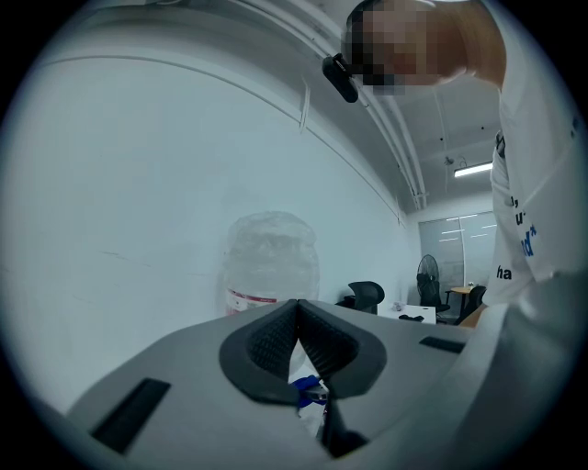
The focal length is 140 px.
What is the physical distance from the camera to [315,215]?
0.74m

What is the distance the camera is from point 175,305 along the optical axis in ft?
0.99

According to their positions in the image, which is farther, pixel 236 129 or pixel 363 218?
pixel 363 218

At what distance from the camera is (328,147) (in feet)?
3.11

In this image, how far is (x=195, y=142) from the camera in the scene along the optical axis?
38.7 cm

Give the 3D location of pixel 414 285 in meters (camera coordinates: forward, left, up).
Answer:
(2.902, -3.228, -1.406)

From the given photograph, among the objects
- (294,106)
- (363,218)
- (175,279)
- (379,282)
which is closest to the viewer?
(175,279)

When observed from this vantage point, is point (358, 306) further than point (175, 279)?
Yes

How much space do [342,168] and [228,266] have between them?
1.09m

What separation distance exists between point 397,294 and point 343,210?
1984 millimetres

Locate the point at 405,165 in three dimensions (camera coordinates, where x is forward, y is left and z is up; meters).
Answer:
(1.626, -1.662, 1.009)

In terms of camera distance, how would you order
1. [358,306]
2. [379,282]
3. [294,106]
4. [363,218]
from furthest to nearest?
[379,282] → [363,218] → [294,106] → [358,306]

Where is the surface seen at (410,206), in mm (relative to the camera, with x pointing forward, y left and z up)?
(3181, -3231, 751)

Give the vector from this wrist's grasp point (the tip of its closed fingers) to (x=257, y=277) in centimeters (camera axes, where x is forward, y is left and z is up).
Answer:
(15.8, 8.2, -3.7)

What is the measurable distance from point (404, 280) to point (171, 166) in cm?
352.5

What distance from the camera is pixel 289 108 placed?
2.366ft

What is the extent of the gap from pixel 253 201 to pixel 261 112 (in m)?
0.52

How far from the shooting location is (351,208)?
1028 millimetres

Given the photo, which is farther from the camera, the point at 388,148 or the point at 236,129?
the point at 388,148

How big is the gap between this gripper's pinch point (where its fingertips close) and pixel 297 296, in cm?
19.4

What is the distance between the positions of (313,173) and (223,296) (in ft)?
2.49

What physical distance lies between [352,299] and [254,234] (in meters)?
0.79

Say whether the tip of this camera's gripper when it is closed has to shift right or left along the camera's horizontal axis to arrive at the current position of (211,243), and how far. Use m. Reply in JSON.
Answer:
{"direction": "left", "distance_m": 0.272}

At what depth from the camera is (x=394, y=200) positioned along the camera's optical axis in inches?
90.84

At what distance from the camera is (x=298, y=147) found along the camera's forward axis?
726 millimetres

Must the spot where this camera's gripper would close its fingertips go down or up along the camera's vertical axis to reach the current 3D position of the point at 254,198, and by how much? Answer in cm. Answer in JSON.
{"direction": "up", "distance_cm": 18.7}

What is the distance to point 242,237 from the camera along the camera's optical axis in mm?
285
